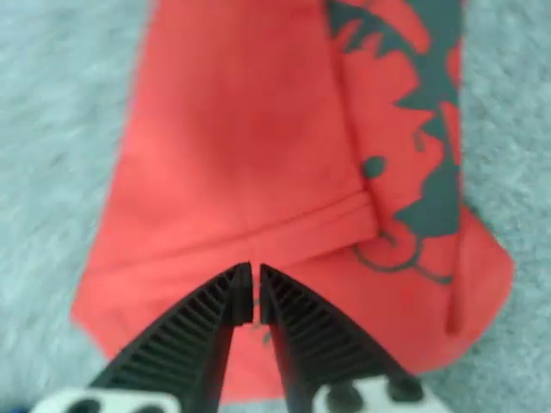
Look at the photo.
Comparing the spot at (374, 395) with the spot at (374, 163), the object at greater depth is the spot at (374, 163).
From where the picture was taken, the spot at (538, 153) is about 6.9 inches away.
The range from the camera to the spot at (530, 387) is 7.4 inches.
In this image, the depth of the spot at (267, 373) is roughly 7.7 inches.
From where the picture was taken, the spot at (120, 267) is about 7.8 inches away.
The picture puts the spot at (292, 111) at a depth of 7.0 inches.
